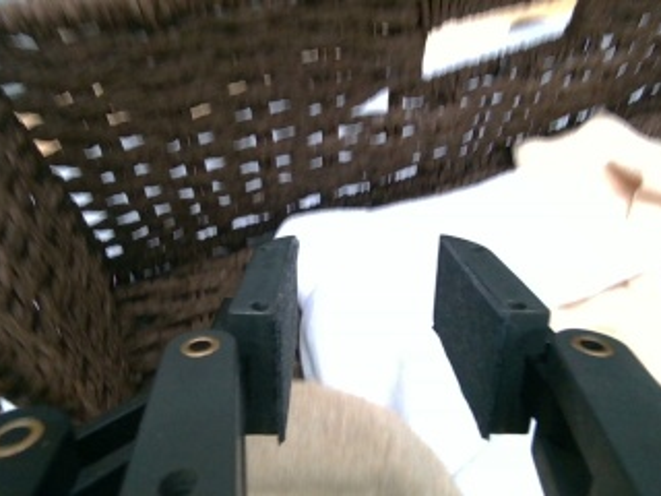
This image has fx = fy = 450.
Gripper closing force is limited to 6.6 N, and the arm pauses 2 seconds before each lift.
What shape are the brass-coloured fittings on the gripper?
They are round rings with a hole in the middle.
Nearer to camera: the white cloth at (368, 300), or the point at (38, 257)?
It looks like the point at (38, 257) is nearer.
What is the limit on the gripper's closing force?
6.6 N
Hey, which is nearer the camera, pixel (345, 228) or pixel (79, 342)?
Pixel (79, 342) is nearer the lens.
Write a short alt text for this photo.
A black two-fingered gripper reaches toward pale cloth in a brown woven basket.
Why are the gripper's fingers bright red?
They aren't red; the gripper's fingers are black.
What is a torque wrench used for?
Tightening bolts to a set torque
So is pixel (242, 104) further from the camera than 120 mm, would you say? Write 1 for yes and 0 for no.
1
